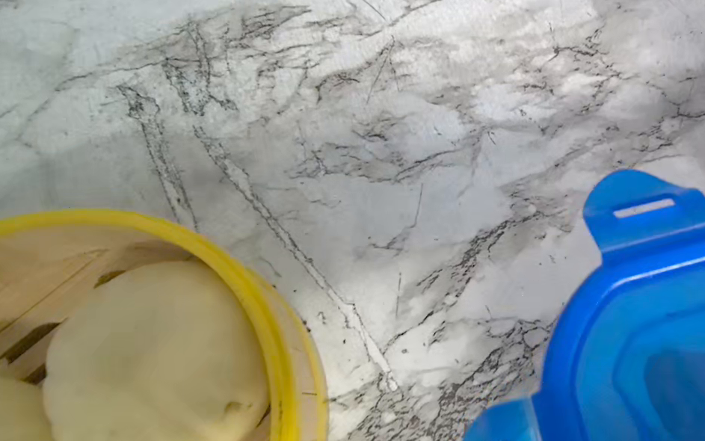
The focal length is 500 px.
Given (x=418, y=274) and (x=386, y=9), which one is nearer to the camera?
(x=418, y=274)

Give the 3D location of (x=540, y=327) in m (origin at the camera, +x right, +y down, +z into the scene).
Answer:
(0.094, 0.051, 0.240)

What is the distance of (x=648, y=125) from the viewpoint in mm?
262

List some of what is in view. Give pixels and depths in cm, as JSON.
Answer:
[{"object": "marble bench", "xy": [397, 31], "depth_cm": 30.0}]

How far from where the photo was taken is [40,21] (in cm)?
32.4

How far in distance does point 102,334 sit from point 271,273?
0.079m

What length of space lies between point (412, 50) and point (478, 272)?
12.9 centimetres

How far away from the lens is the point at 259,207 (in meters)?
0.278

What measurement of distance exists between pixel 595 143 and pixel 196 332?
21.4cm

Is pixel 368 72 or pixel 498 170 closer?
pixel 498 170

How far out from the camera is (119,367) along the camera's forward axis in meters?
0.198

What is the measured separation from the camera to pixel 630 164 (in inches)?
10.08

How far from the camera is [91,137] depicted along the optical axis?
30.0cm

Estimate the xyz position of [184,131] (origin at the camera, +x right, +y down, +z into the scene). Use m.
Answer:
(-0.080, -0.043, 0.296)

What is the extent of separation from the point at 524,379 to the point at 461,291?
0.051 m

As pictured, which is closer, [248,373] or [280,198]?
[248,373]

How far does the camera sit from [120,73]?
0.310 m

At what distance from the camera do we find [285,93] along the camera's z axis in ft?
0.969
